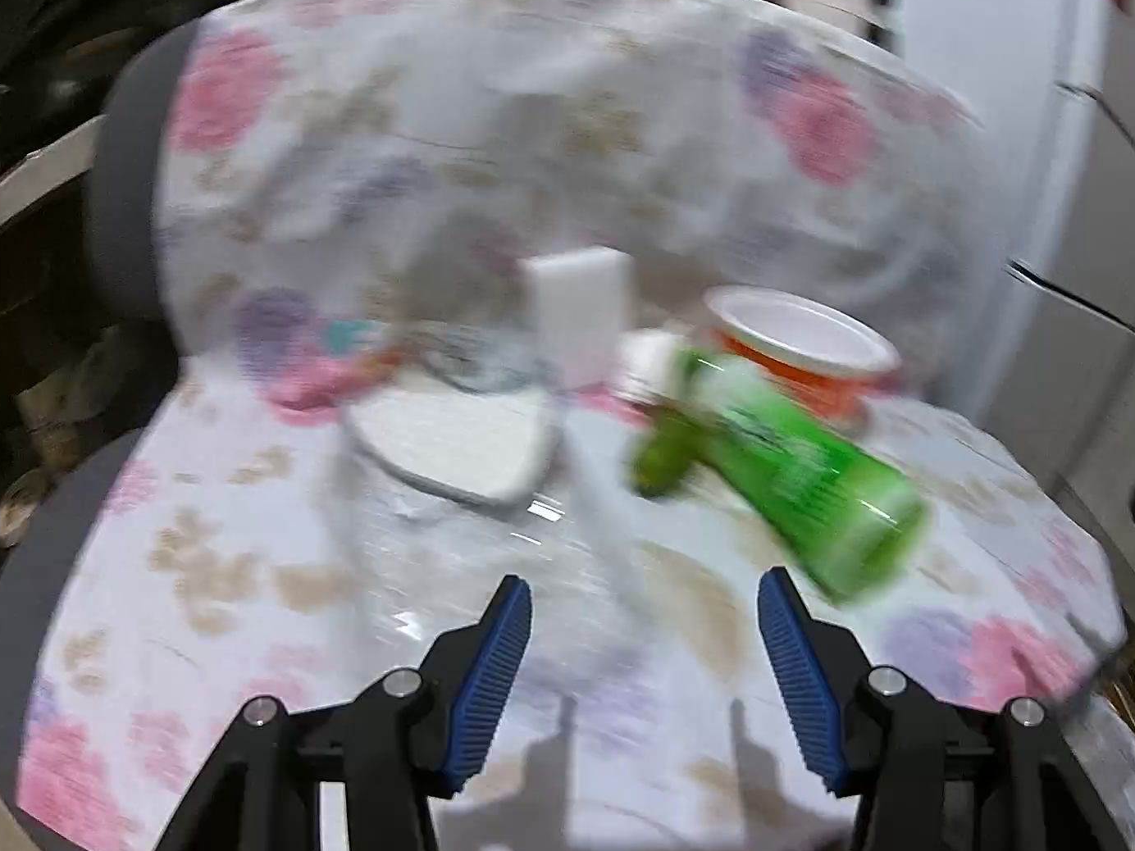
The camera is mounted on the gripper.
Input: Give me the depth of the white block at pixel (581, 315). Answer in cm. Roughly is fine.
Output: 34 centimetres
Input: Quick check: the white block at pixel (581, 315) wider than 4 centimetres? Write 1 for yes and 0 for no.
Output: 1
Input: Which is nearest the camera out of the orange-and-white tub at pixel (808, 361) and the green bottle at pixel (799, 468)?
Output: the green bottle
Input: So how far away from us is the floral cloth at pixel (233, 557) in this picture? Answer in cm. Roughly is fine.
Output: 20 centimetres
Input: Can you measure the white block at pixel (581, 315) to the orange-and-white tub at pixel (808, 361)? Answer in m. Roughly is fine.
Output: 0.16 metres
